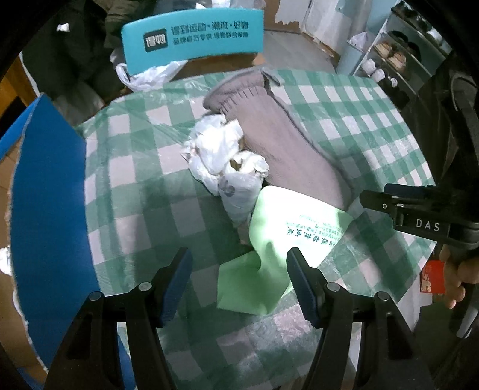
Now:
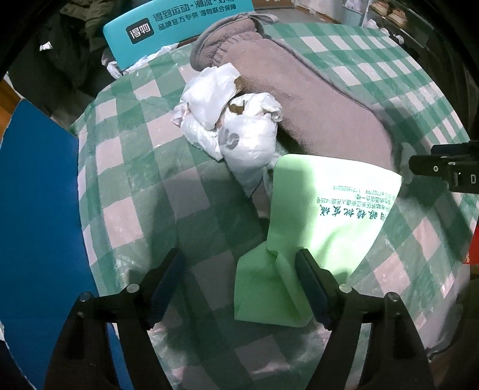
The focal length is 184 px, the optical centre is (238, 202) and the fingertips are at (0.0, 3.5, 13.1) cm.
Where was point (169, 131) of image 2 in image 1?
[177, 162]
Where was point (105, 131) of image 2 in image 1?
[118, 146]
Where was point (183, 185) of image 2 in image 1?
[186, 210]
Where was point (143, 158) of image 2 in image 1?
[154, 181]
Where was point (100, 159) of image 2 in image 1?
[113, 173]
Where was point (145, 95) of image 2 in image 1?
[157, 119]
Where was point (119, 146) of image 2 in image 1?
[131, 165]
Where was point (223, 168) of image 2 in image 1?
[217, 202]
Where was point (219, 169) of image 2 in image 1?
[215, 203]
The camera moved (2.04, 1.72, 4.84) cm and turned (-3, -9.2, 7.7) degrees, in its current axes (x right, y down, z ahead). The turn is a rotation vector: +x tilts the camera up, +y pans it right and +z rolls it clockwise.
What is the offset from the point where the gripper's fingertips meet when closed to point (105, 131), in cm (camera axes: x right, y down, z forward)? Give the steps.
Match in image 1: (118, 146)
Lens distortion: too large to triangulate
Estimated depth ≈ 14.5 cm
Right of the camera ≈ -14.0 cm
Down from the camera ≈ -7.4 cm
Offset = (right, down, depth) - fingertips = (-14.0, -7.4, 14.5) - (0.0, 3.5, 13.1) = (-14.0, -10.9, 1.4) cm
Between the fingers? no
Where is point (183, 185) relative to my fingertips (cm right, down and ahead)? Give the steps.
Match in image 1: (186, 210)
Lens distortion: small
Corrected for the turn = (186, 210) rotated by (3, 9.2, -7.7) degrees = (218, 205)
Disparity in x = 218 - 183 = 35 px
Pixels from centre = 218 - 238 = -20 px
Depth = (focal length · move right - pixels from centre · move ahead) / disparity = (184 · 2.04 - (-20) · 4.84) / 35 = (375.36 - (-96.8)) / 35 = 472.16 / 35 = 13.5 cm
Right of the camera ≈ -4.2 cm
Down from the camera ≈ -1.3 cm
Offset = (right, down, depth) - fingertips = (-4.2, -1.3, 13.5) - (0.0, 3.5, 13.1) = (-4.2, -4.8, 0.4) cm
Between the fingers? no
